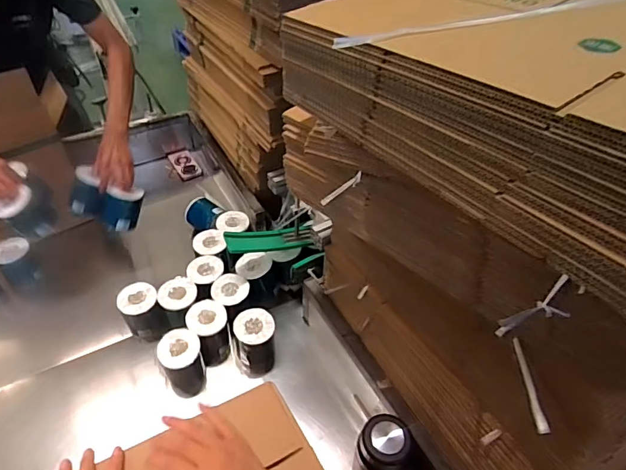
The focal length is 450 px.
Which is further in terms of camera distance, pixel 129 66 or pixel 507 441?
pixel 129 66

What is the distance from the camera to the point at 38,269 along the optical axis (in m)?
1.155

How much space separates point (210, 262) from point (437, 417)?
0.632m

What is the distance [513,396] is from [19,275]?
45.97 inches

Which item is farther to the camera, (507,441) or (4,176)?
(4,176)

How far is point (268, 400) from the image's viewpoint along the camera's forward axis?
22.52 inches

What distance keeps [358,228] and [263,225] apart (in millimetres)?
540

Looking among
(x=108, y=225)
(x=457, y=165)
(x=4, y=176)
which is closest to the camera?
(x=457, y=165)

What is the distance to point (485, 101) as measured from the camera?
42.1 cm

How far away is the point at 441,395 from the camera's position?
30.47 inches

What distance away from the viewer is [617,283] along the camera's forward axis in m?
0.385

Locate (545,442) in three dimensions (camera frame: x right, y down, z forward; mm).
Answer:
(319, 287, 628)

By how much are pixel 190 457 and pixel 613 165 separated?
1.531 feet

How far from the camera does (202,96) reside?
130.6 centimetres

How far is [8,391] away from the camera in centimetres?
98.5

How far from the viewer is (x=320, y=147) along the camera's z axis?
0.653 metres

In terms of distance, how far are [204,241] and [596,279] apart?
93.8 centimetres

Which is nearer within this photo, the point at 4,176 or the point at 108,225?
the point at 4,176

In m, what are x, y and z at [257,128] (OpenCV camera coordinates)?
(-0.134, -0.251, 1.053)

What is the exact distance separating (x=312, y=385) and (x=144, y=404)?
1.327 ft

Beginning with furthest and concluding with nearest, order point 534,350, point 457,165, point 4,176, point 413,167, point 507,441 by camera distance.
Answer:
point 4,176, point 507,441, point 534,350, point 413,167, point 457,165

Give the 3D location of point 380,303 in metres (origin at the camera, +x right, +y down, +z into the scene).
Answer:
(0.126, 0.130, 0.854)

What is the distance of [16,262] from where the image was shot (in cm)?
112.8
